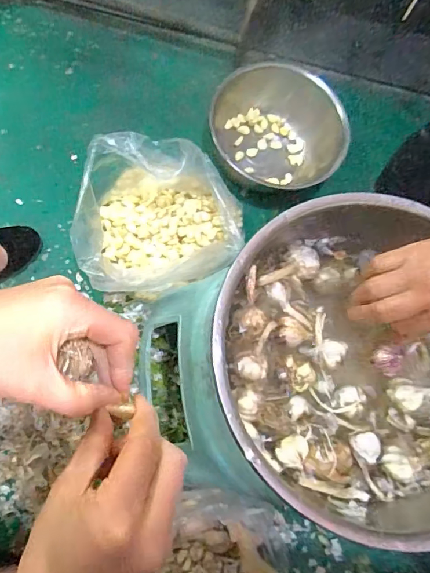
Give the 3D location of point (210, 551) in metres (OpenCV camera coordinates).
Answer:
(-0.022, 0.396, 0.675)

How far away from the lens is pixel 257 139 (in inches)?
36.30

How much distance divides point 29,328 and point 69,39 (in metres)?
0.873

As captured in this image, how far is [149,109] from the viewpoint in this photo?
0.907 m

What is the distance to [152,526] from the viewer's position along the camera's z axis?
0.213 m

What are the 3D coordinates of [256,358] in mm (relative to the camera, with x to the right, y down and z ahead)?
(29, 69, 441)

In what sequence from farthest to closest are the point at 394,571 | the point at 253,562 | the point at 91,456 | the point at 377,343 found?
the point at 394,571, the point at 253,562, the point at 377,343, the point at 91,456

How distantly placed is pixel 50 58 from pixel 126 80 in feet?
0.534

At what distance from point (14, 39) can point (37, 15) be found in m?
0.072

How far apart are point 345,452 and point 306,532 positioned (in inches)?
15.75

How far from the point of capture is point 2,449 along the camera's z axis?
2.104ft

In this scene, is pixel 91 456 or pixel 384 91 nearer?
pixel 91 456

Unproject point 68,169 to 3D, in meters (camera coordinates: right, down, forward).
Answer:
(-0.291, -0.223, 0.793)

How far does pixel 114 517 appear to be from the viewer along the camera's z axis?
0.202m

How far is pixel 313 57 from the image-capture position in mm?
1020

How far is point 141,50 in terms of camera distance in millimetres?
910

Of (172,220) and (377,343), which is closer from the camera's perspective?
(377,343)

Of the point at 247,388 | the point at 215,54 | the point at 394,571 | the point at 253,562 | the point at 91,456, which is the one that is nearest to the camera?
the point at 91,456

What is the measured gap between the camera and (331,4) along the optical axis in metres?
0.976

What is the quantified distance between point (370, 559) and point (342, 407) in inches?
18.15

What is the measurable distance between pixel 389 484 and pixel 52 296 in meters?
0.371

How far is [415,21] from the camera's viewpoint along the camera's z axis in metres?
0.981

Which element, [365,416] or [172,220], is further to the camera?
[172,220]
